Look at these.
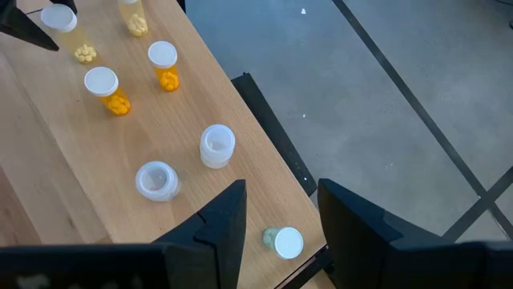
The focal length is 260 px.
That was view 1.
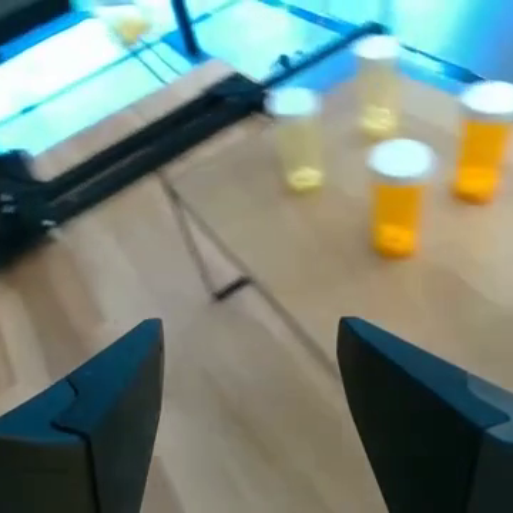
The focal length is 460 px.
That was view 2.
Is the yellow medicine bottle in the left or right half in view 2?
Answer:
Right
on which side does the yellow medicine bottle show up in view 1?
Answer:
Left
